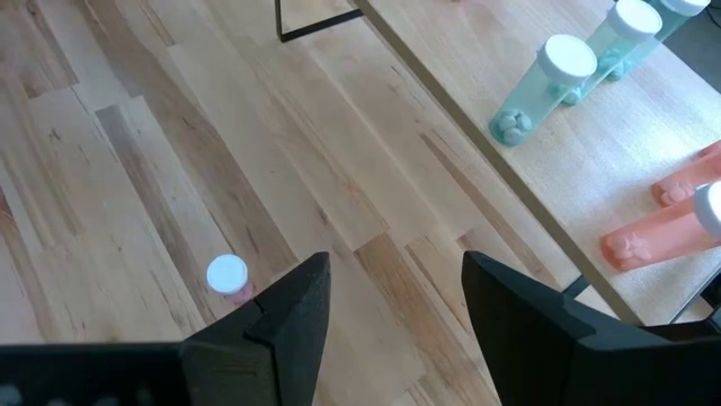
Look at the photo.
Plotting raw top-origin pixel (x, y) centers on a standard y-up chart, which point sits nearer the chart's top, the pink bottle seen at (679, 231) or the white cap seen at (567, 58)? The pink bottle.
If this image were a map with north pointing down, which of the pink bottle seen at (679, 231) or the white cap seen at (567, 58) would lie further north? The pink bottle.
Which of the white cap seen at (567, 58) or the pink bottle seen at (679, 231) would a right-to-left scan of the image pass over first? The pink bottle.
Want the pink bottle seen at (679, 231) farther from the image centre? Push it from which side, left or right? Left.
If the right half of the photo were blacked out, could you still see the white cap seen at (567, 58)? No.
